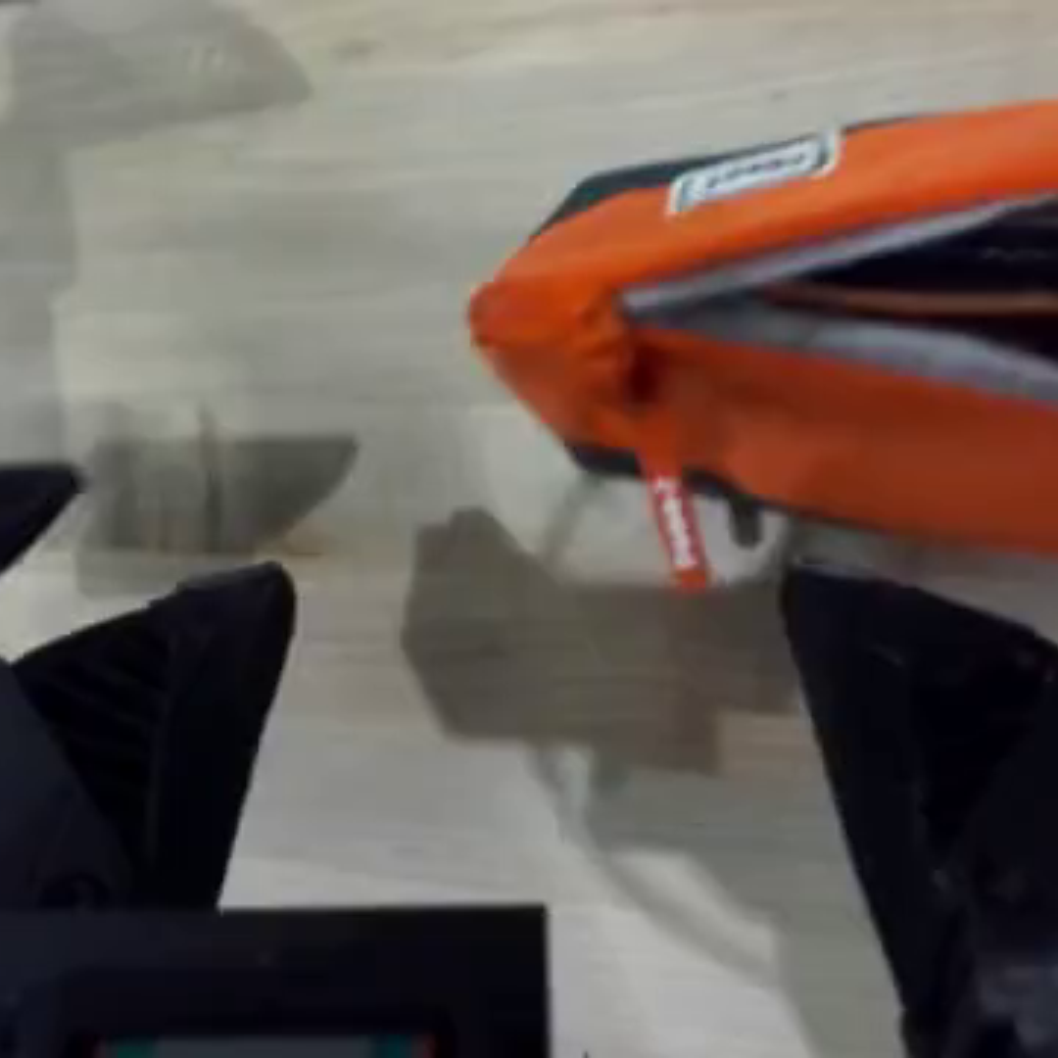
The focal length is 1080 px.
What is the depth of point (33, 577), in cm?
34.6
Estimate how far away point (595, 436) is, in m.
0.24
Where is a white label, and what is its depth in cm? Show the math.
Pixel: (800, 160)
Edge pixels: (670, 194), (837, 149)
Apparent span = √((837 - 670)² + (194 - 149)²) = 173 px
Physical span ≈ 3.6 cm
Depth = focal length × physical span / apparent span = 1080 × 3.6 / 173 = 22.5 cm
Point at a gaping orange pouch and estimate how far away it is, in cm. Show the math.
Pixel: (774, 324)
Edge pixels: (963, 112), (966, 541)
Apparent span = √((966 - 963)² + (541 - 112)²) = 429 px
Physical span ≈ 8.4 cm
Depth = focal length × physical span / apparent span = 1080 × 8.4 / 429 = 21.1 cm
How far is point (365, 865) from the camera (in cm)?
31.7
